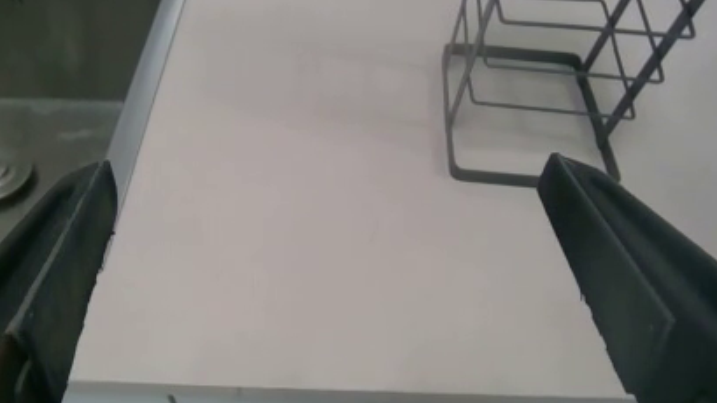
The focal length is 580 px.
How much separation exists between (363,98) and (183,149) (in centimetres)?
15.4

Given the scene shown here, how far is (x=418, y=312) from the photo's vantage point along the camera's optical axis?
1.167 feet

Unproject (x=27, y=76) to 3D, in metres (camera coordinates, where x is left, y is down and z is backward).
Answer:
(0.402, -0.153, -0.653)

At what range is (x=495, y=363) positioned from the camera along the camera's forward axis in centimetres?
34.0

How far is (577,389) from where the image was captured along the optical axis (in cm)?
33.8

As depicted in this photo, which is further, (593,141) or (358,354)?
(593,141)

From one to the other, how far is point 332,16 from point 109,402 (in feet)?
1.29

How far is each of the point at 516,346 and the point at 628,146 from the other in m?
0.22

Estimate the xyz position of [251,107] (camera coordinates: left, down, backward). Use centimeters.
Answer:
(8.7, -7.6, -45.8)

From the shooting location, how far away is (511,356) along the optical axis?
345 mm

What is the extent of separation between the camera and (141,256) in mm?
357

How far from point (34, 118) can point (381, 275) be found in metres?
0.53

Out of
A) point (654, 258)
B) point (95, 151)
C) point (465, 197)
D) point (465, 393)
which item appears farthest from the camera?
point (95, 151)

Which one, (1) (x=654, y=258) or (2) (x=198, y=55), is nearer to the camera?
(1) (x=654, y=258)

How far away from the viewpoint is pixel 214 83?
473 millimetres

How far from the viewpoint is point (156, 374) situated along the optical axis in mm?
310

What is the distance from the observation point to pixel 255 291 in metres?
0.35

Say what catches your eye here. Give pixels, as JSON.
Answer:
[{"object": "rack", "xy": [609, 23]}]
